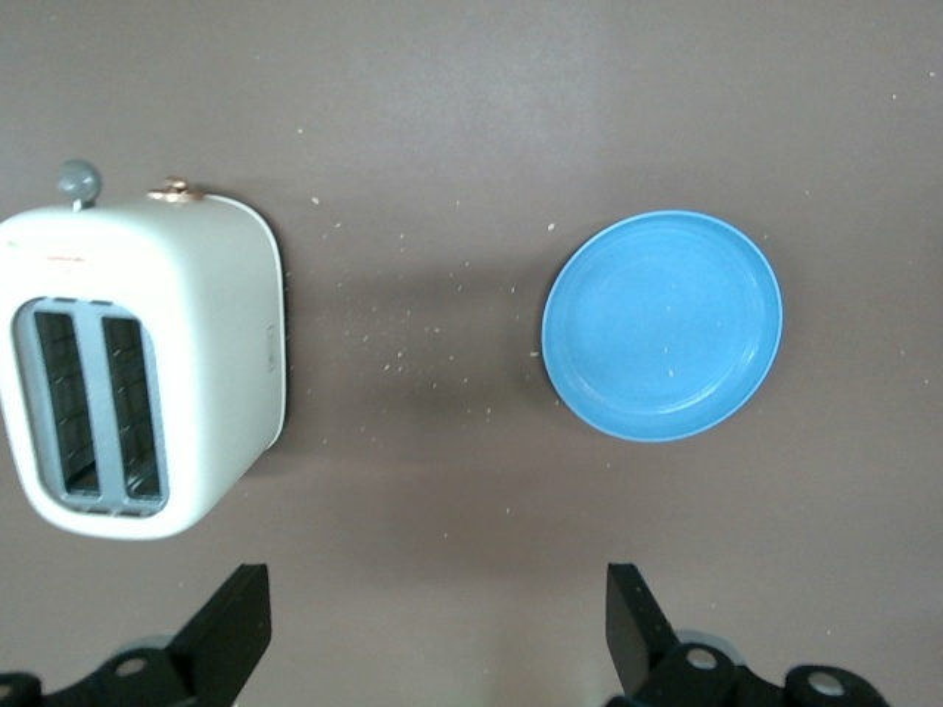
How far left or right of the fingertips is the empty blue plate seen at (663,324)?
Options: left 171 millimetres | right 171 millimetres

right 171 millimetres

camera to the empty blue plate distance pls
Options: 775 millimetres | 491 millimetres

491 millimetres

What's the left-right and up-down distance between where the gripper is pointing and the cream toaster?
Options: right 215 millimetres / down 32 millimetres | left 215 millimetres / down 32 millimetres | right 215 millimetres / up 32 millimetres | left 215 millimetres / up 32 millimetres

left 215 millimetres / up 32 millimetres

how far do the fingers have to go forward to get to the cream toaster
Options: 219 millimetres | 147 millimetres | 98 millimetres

219 millimetres

